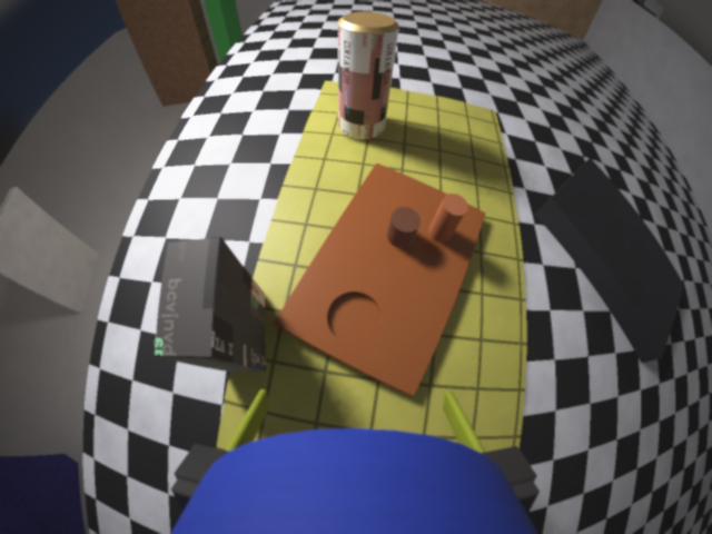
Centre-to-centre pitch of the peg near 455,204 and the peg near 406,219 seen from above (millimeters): 36 millimetres
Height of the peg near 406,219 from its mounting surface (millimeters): 27 millimetres
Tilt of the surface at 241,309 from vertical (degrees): 0°
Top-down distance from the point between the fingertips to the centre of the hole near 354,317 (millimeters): 59 millimetres
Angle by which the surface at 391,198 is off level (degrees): 0°
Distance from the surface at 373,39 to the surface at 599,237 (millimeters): 290 millimetres
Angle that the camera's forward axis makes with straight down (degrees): 23°
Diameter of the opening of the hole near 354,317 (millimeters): 41 millimetres
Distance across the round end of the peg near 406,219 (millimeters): 23 millimetres
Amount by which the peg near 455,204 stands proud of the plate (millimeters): 44 millimetres
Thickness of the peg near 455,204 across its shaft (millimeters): 20 millimetres
